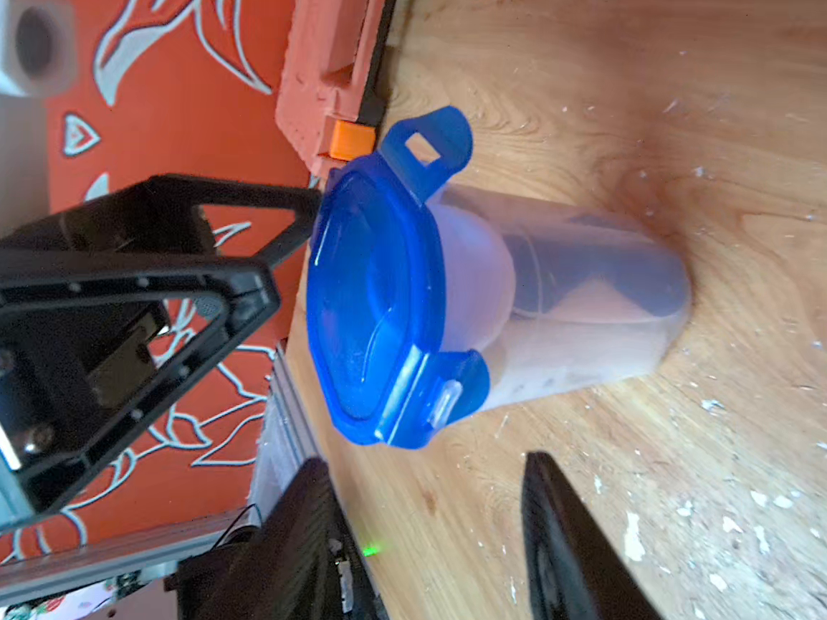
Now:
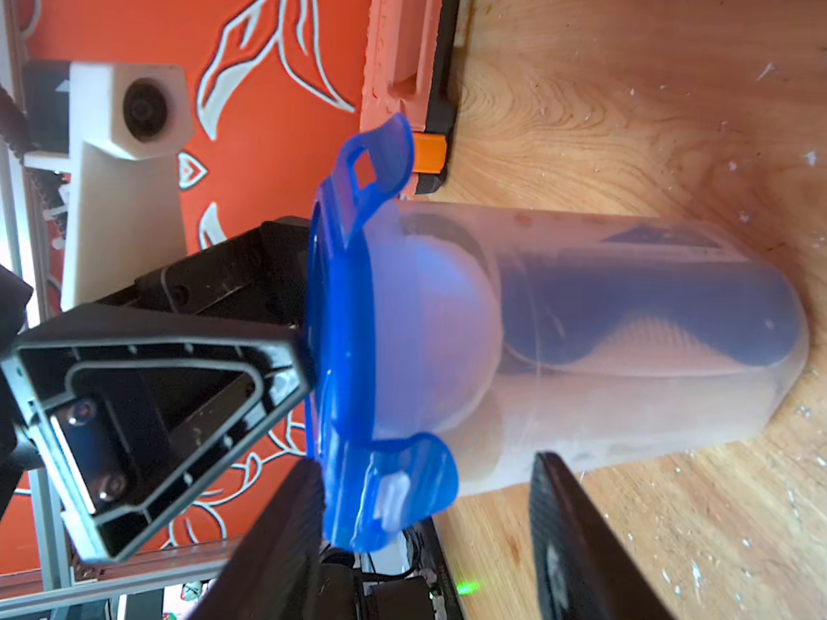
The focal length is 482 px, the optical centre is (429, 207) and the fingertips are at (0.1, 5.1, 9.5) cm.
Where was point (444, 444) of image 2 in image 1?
[484, 360]
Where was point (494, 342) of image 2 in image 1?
[511, 289]
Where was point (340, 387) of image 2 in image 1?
[423, 311]
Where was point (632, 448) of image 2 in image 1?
[579, 377]
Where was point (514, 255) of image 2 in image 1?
[517, 227]
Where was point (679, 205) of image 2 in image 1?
[599, 201]
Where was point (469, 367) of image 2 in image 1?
[495, 305]
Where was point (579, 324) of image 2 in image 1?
[562, 280]
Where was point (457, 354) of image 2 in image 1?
[489, 295]
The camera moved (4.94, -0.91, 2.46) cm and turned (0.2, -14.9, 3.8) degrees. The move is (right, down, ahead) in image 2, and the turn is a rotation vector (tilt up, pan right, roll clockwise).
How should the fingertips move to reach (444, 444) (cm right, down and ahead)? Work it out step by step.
In image 1: (484, 360)
Lens distortion: small
With the camera's turn undone = (484, 360) rotated by (-0.2, 14.9, -3.8) degrees = (629, 364)
Disparity in x = 629 - 444 = 185 px
Pixels from centre = 629 - 429 = 200 px
Depth = (focal length * move right - pixels from centre * move ahead) / disparity = (482 * 4.94 - 200 * 2.46) / 185 = (2381.08 - 492) / 185 = 1889.08 / 185 = 10.2 cm
Right of the camera ≈ 0.3 cm
Down from the camera ≈ 4.7 cm
Offset = (right, down, depth) - fingertips = (0.3, 4.7, 10.2) - (0.1, 5.1, 9.5) = (0.2, -0.4, 0.7) cm
Would the fingertips close on that exact spot? maybe
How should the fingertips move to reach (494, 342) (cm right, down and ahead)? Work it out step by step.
In image 1: (511, 289)
Lens distortion: small
With the camera's turn undone = (511, 289) rotated by (-0.2, 14.9, -3.8) degrees = (655, 287)
Disparity in x = 655 - 494 = 161 px
Pixels from centre = 655 - 429 = 226 px
Depth = (focal length * move right - pixels from centre * move ahead) / disparity = (482 * 4.94 - 226 * 2.46) / 161 = (2381.08 - 555.96) / 161 = 1825.12 / 161 = 11.3 cm
Right of the camera ≈ 1.5 cm
Down from the camera ≈ 3.0 cm
Offset = (right, down, depth) - fingertips = (1.5, 3.0, 11.3) - (0.1, 5.1, 9.5) = (1.4, -2.1, 1.8) cm
Would the fingertips close on that exact spot? no
